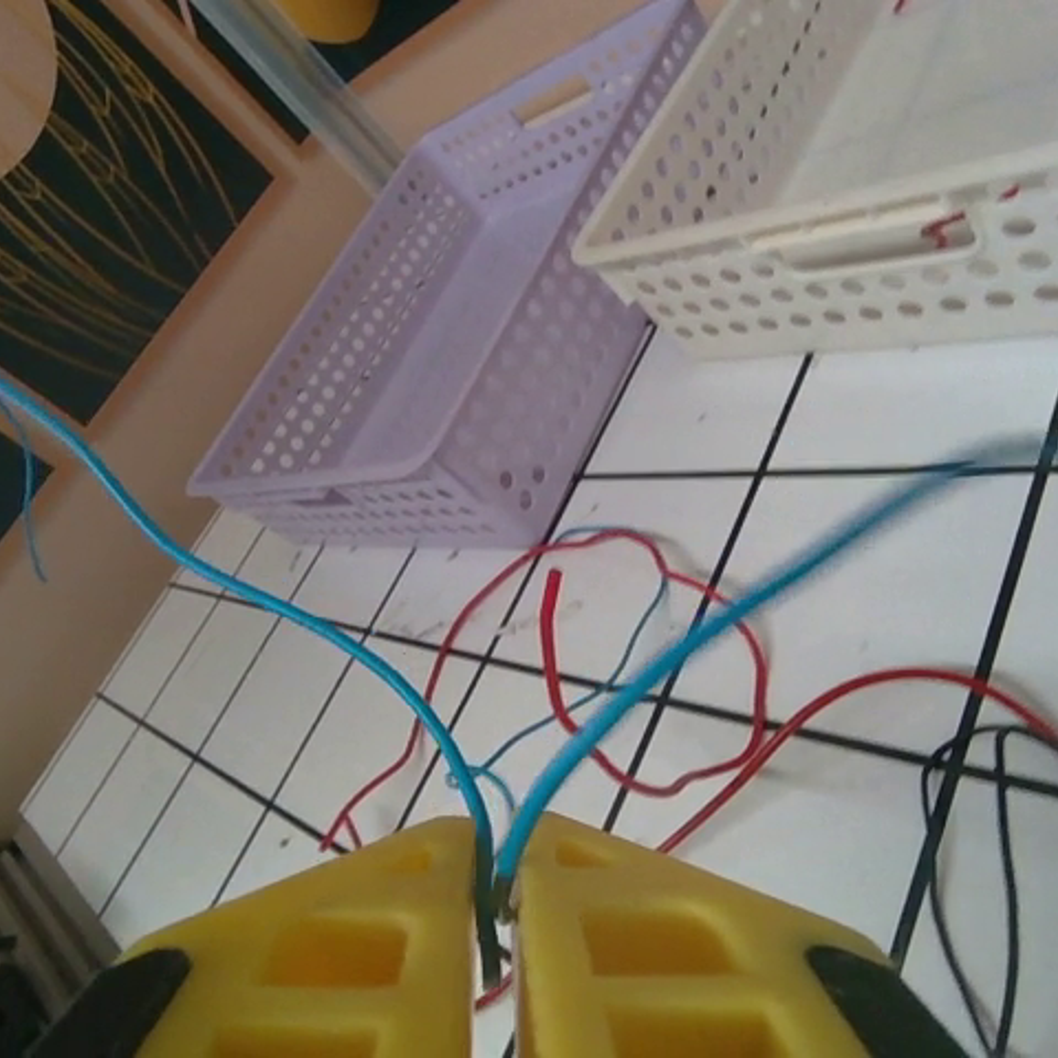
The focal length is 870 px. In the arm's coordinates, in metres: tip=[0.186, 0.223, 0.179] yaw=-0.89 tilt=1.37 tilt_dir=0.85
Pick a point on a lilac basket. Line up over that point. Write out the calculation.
Lilac basket: at (468, 450)
Spot straight below the gripper: below the image
Gap right in the image ≈ -0.086 m
Gap up in the image ≈ 0.254 m
Image right, in the arm's axes = (cos(yaw), sin(yaw)) = (cos(-0.89), sin(-0.89)) = (0.629, -0.777)
Image up, in the arm's axes = (-sin(yaw), cos(yaw)) = (0.777, 0.629)
Move = gap right × image right + gap up × image up = -0.086 × (0.629, -0.777) + 0.254 × (0.777, 0.629) = (0.143, 0.227) m
Goal = tip + move = (0.186, 0.223) + (0.143, 0.227) = (0.329, 0.450) m
Length of the move = √(0.143² + 0.227²) = 0.268 m
Lined up already (within 0.02 m)? 0.268 ≥ 0.02, so no
